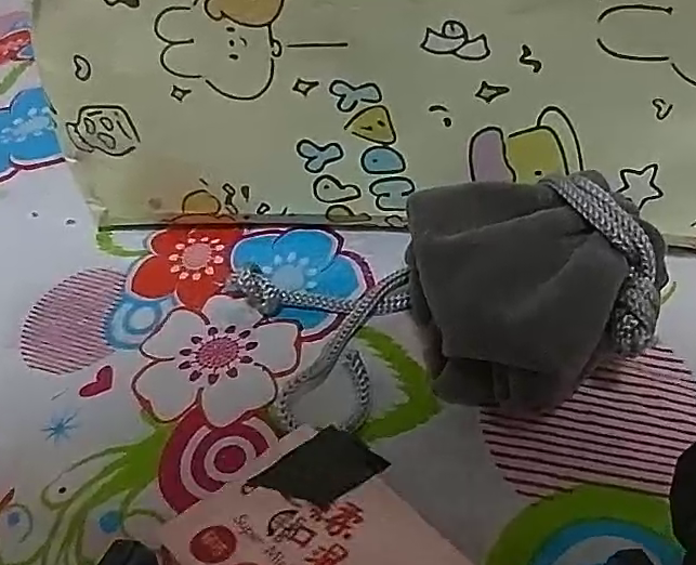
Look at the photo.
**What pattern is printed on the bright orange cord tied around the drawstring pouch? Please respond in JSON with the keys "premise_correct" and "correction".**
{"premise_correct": false, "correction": "The cord is grey and braided rather than bright orange, and it has no printed pattern."}

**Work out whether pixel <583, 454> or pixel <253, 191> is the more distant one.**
Pixel <253, 191>.

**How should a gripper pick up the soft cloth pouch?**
Grasp its body gently, avoiding the loose cord.

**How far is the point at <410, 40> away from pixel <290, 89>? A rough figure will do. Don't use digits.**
Thirty-one millimetres.

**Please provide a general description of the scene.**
A dark grey fabric pouch, closed with a braided cord, rests on a white surface printed with colourful flowers, circles and stripes. Behind it lies a pale yellow item covered in cartoon-style drawings. In the foreground is a pink item bearing red printed characters, with a dark patch at its top.

